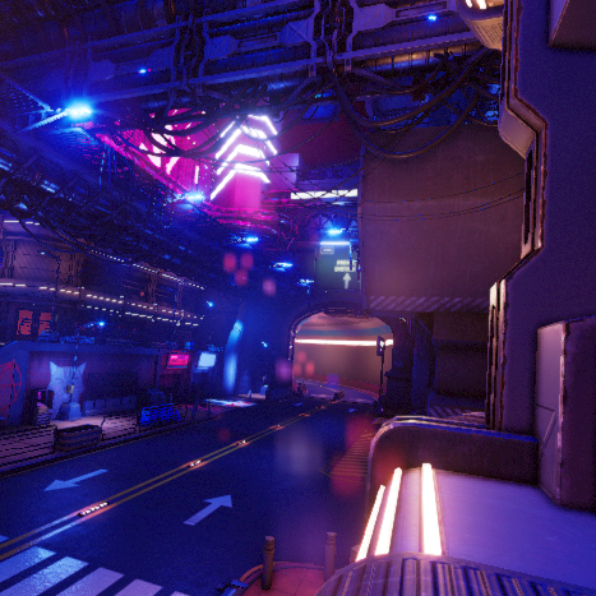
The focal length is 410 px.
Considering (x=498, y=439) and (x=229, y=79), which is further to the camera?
(x=229, y=79)

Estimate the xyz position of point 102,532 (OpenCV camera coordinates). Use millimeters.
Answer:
(-5460, 6568, 10693)

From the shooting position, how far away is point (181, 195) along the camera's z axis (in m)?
20.7

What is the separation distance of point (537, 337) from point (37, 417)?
1020 inches

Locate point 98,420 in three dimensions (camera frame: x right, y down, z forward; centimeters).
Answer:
(-1255, 775, 2453)

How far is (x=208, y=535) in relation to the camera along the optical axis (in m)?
11.2

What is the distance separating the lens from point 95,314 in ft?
114

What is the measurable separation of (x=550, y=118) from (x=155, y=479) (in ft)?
55.7

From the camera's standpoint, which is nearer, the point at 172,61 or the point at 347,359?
the point at 172,61

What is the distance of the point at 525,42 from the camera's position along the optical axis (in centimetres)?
238

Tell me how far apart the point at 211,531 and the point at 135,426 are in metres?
12.5

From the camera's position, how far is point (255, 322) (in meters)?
49.2

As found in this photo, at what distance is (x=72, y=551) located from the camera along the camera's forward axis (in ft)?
31.3

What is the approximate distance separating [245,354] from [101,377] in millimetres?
21003

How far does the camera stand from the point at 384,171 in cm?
1539

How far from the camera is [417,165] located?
15.1 meters

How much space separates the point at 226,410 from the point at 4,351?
18.1 m

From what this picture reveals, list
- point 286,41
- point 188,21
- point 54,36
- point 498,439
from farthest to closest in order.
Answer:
point 54,36
point 188,21
point 286,41
point 498,439

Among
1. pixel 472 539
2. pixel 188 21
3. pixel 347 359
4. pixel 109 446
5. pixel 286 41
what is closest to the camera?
pixel 472 539

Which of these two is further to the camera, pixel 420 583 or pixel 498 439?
pixel 498 439

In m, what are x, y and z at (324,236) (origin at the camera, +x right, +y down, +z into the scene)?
(3.20, -7.52, 52.40)

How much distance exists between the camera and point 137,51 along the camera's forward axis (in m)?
15.6

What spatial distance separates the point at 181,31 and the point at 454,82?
9.44 metres
